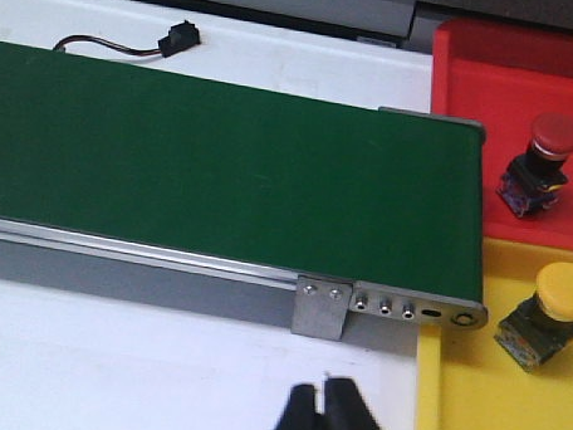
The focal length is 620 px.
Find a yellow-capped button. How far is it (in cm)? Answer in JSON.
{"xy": [568, 291], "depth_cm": 36.1}
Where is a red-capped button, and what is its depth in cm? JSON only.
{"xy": [557, 133], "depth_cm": 43.4}
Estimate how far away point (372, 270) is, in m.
0.366
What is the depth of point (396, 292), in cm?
35.9
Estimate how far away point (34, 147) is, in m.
0.395
